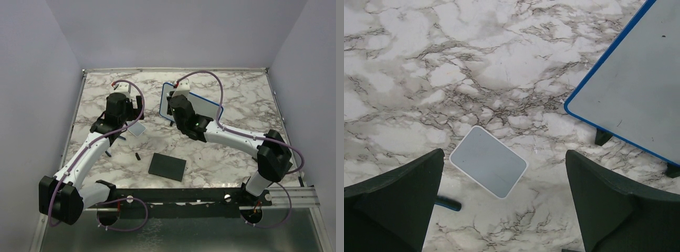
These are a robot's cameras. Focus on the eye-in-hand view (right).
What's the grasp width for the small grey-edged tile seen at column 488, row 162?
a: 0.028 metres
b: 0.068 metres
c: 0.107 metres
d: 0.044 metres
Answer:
b
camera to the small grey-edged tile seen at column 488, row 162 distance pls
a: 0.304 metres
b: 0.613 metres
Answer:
a
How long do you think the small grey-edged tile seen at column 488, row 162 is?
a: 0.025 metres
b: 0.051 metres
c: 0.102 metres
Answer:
c
